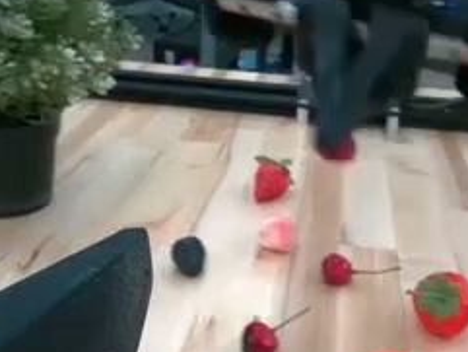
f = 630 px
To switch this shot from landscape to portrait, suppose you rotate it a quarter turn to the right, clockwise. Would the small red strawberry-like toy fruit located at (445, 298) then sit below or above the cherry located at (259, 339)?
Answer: below
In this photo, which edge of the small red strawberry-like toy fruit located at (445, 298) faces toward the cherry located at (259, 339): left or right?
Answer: left
